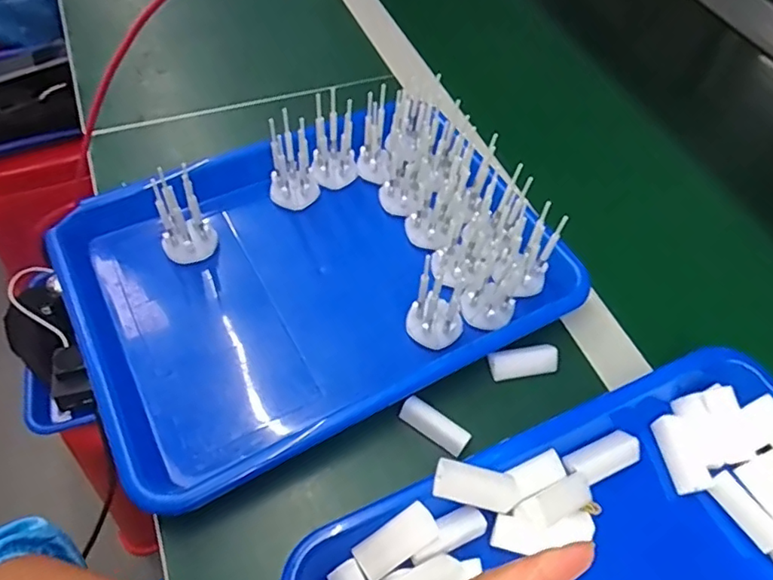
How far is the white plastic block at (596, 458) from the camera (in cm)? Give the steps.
Opposite edges: (570, 472), (637, 439)
Physical size ≈ 4.7 cm
Apparent size = sqrt((637 - 570)^2 + (472 - 439)^2) = 75 px
Focal length ≈ 560 px
Depth = focal length * physical size / apparent size = 560 * 4.7 / 75 = 35.1 cm
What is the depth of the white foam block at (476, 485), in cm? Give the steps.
Opposite edges: (434, 476), (520, 498)
Physical size ≈ 5.0 cm
Apparent size = sqrt((520 - 434)^2 + (498 - 476)^2) = 89 px
Depth = focal length * physical size / apparent size = 560 * 5.0 / 89 = 31.5 cm
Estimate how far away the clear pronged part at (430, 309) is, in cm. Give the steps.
Opposite edges: (442, 270), (418, 344)
Physical size ≈ 5.3 cm
Apparent size = sqrt((442 - 418)^2 + (344 - 270)^2) = 78 px
Depth = focal length * physical size / apparent size = 560 * 5.3 / 78 = 38.1 cm
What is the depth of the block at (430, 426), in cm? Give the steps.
Opposite edges: (402, 404), (465, 447)
Physical size ≈ 4.9 cm
Apparent size = sqrt((465 - 402)^2 + (447 - 404)^2) = 76 px
Depth = focal length * physical size / apparent size = 560 * 4.9 / 76 = 36.1 cm
